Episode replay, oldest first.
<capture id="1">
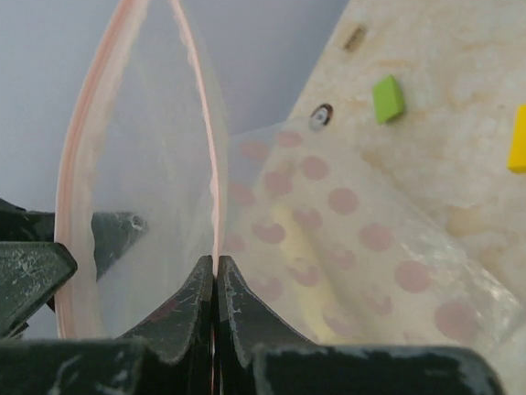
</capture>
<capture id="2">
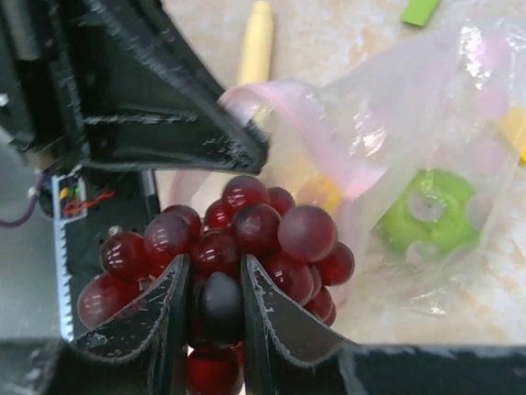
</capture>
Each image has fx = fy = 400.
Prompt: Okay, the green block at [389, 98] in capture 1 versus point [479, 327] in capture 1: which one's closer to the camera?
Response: point [479, 327] in capture 1

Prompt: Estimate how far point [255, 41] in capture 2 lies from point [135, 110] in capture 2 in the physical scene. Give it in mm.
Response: 306

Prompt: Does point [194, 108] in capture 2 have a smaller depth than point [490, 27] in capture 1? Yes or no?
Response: yes

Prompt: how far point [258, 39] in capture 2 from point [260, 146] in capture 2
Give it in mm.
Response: 309

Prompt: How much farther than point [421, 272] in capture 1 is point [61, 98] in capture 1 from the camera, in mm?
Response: 184

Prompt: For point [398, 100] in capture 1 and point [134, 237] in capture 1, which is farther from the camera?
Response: point [398, 100] in capture 1

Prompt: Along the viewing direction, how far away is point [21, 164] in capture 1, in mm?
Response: 516

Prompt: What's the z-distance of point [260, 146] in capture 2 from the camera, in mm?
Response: 173

